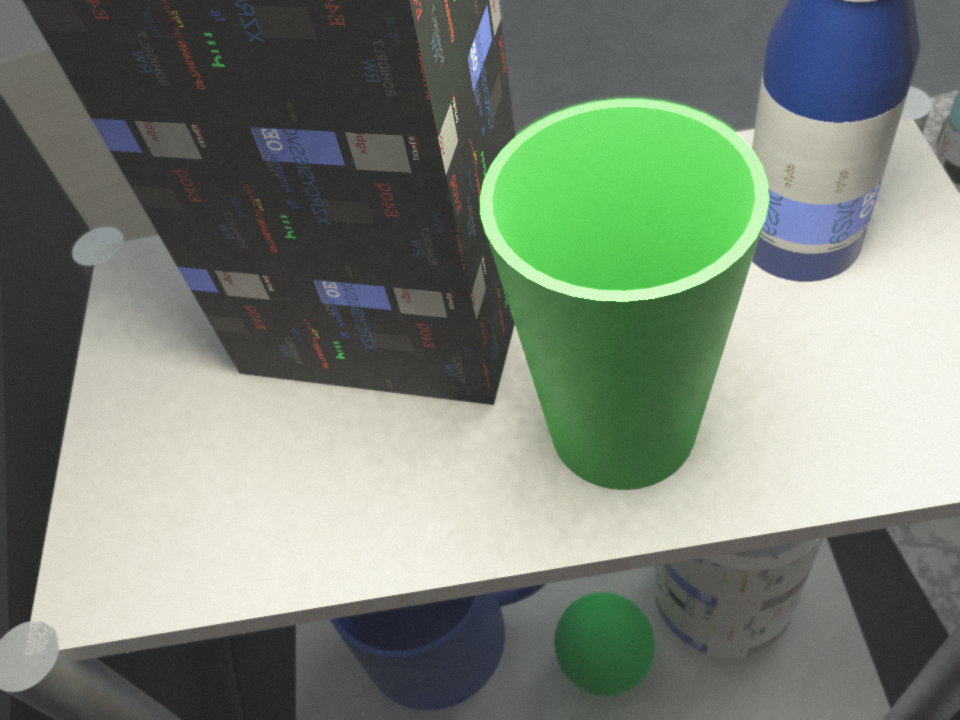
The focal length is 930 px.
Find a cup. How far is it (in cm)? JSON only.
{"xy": [624, 232], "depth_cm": 26.8}
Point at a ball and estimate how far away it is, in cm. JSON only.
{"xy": [604, 644], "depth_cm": 49.8}
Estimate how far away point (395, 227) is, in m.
0.251
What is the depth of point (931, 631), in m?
0.543
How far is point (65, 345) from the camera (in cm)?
50.3
